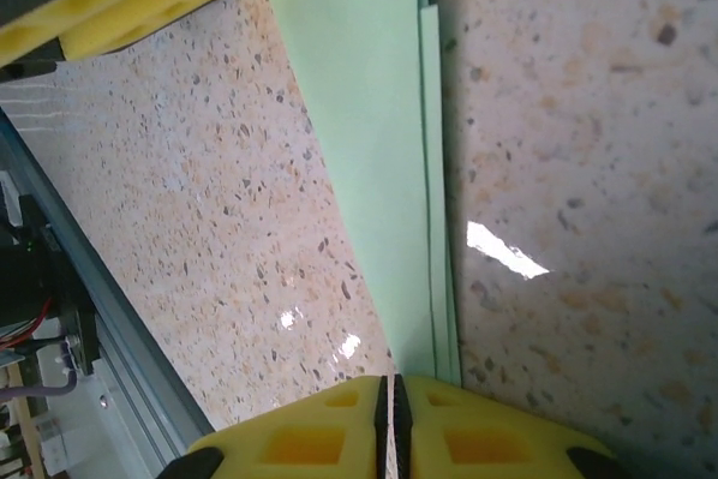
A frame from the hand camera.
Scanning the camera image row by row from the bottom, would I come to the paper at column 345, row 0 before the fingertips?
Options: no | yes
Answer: no
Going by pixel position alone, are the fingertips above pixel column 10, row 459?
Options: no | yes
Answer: yes
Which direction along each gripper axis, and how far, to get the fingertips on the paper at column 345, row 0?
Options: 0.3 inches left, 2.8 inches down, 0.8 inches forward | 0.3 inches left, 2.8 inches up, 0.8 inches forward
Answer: 0.3 inches left, 2.8 inches up, 0.8 inches forward
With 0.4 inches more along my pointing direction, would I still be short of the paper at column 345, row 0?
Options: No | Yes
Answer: Yes
